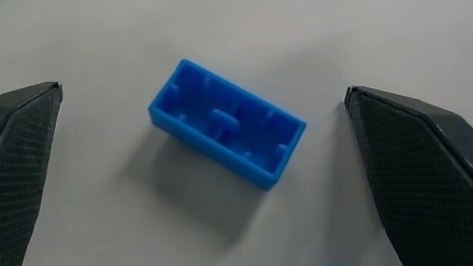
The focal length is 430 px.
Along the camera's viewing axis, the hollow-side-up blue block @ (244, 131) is 9.8cm out.
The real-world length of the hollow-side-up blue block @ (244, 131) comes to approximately 3.1cm.
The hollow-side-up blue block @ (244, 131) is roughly 1.7cm across.
